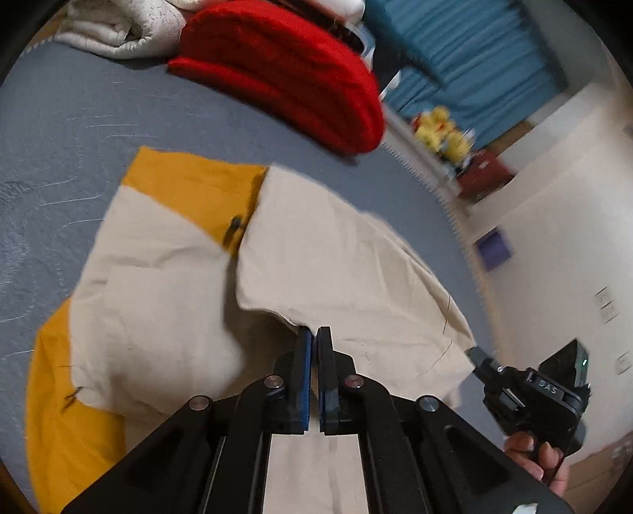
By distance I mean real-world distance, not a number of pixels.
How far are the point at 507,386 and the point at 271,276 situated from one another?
289 mm

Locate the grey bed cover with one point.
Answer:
(79,119)

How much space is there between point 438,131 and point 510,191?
0.620 meters

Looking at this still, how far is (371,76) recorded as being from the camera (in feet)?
1.554

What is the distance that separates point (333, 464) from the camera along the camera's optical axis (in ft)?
0.633

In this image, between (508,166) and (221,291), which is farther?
(508,166)

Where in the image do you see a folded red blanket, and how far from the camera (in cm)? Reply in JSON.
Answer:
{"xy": [285, 75], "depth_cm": 40.6}

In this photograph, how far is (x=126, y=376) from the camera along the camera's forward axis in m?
0.124

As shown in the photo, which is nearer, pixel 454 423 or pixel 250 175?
pixel 454 423

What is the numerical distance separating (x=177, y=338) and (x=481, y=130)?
224.3 cm

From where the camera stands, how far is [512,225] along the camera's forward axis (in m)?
1.178

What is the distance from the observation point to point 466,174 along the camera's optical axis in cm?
117.7

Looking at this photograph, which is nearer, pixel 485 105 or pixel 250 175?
pixel 250 175

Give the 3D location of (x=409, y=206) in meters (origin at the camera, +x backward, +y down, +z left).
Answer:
(-0.796, -0.214, -0.330)

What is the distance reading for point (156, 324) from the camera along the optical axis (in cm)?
15.7

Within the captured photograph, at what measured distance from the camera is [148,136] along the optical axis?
257 millimetres

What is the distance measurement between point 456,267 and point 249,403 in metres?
0.979

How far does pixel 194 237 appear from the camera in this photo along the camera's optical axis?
0.201 metres

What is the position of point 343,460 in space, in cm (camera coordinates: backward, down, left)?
(-20.2, 20.9, -3.1)
